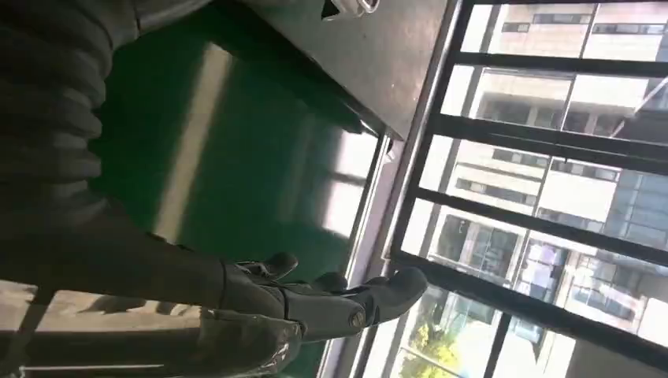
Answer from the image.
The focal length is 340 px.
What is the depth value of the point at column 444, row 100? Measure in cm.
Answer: I'd say 249.1 centimetres.
